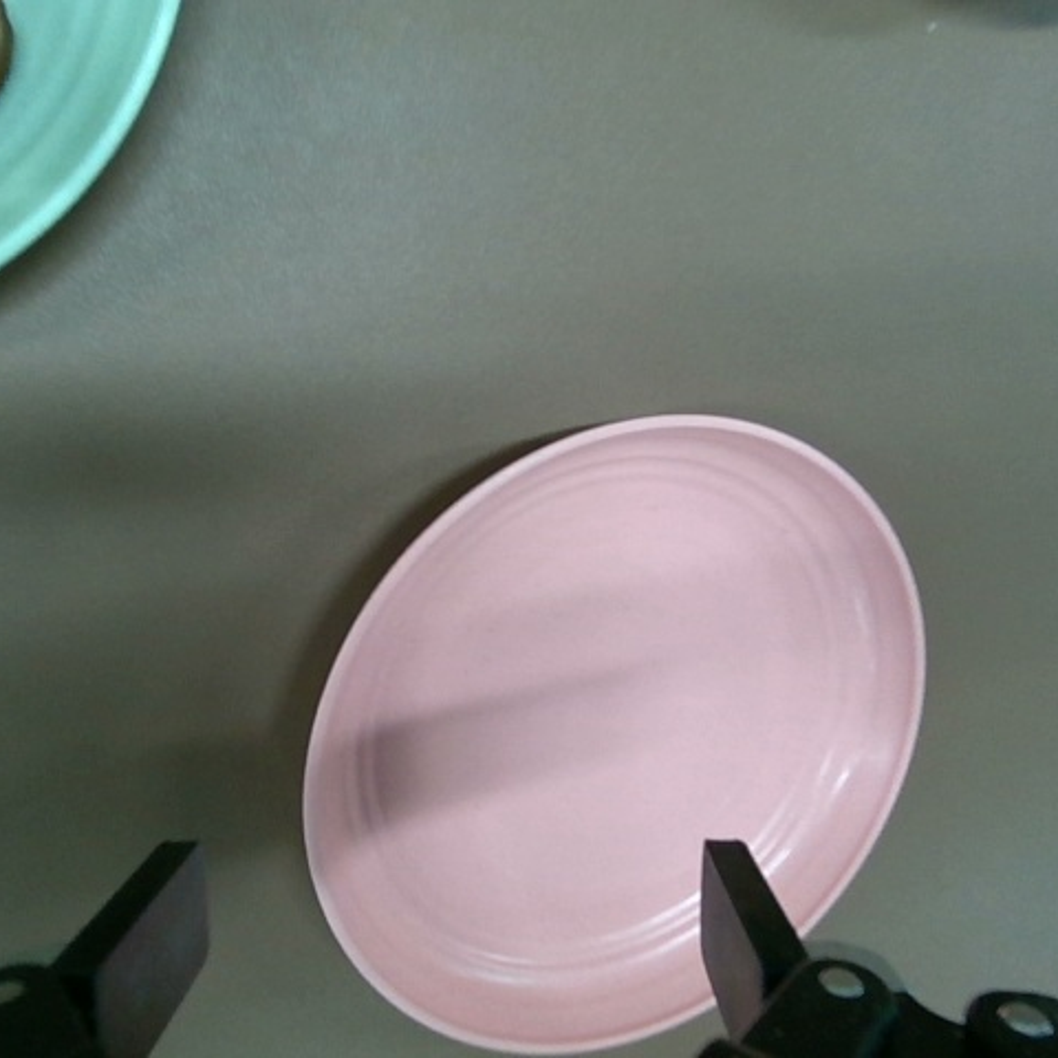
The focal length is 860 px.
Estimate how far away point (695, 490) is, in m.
0.25
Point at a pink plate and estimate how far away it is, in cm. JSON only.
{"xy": [646, 649], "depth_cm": 26.2}
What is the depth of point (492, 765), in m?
0.25
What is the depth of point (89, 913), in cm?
22.3
